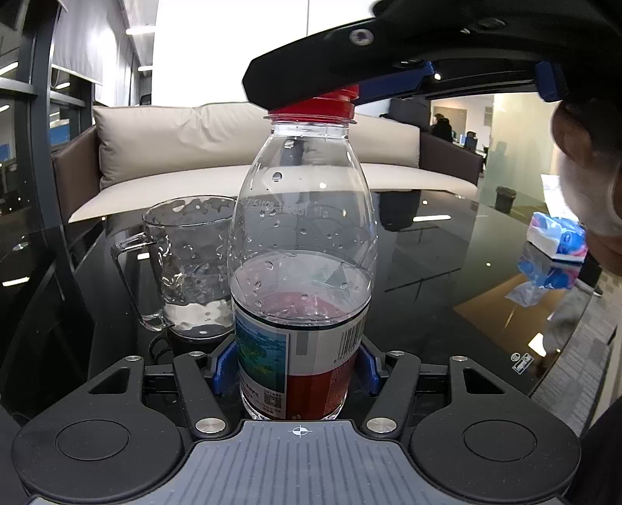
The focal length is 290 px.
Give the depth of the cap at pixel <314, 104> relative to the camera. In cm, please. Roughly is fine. 9 centimeters.
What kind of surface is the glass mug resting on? It is resting on a shiny black tabletop.
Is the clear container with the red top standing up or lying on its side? It is standing upright.
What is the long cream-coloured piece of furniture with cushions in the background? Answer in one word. Sofa
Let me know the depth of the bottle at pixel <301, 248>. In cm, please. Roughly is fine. 9 centimeters.
